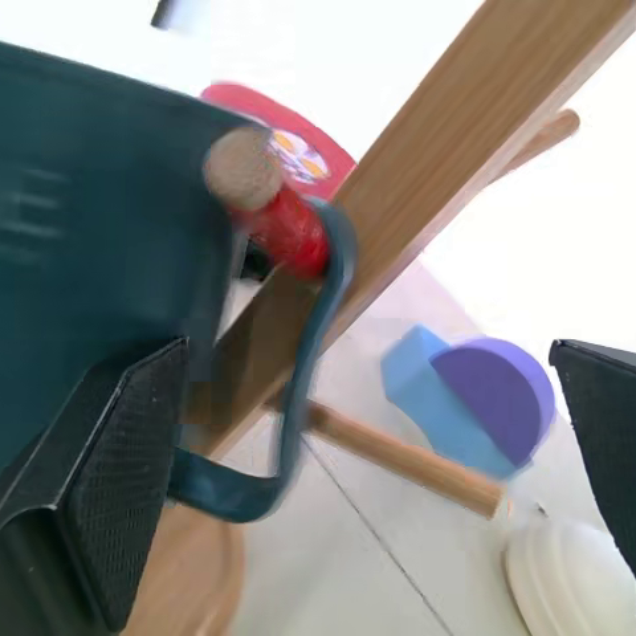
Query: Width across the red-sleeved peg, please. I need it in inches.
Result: around 0.4 inches
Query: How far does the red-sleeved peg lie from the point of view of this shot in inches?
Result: around 3.4 inches
